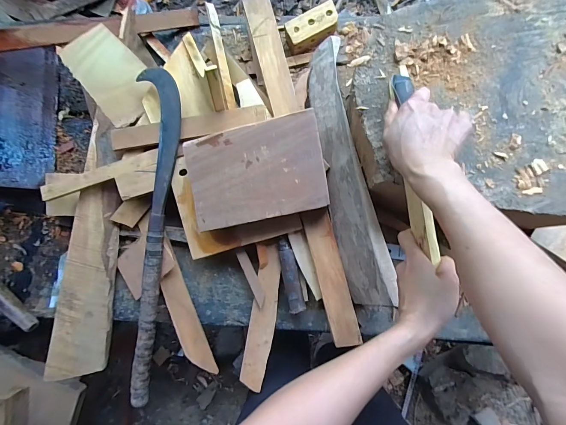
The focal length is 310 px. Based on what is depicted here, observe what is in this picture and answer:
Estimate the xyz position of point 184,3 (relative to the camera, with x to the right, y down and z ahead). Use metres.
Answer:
(-0.419, -0.892, 1.302)

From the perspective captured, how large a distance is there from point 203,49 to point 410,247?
580mm

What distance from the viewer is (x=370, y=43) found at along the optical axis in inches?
17.78

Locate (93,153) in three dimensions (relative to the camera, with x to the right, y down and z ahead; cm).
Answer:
(-37.8, -11.7, 60.8)

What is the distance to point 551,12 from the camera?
1.401 feet

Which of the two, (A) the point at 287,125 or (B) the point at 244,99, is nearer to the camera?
(A) the point at 287,125

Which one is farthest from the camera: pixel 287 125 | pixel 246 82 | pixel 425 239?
pixel 246 82

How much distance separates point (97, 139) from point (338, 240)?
509mm

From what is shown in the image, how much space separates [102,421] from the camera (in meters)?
1.220

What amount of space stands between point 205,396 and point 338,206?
3.524 ft

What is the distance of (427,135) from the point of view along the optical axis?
34.2cm

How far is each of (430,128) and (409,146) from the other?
0.103ft

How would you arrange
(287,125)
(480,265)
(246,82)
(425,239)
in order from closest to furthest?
(480,265)
(425,239)
(287,125)
(246,82)

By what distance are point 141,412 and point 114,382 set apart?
0.551ft

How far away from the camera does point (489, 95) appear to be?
422 mm

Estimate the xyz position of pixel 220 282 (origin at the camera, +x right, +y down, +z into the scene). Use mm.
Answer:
(-130, 147, 636)

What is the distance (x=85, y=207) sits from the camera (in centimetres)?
61.3

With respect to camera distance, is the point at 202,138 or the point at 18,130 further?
the point at 18,130

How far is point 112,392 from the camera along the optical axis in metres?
1.262

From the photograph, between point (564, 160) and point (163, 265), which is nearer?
point (564, 160)

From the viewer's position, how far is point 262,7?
0.561 m

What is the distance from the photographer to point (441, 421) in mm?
1126

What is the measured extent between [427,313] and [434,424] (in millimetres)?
1133
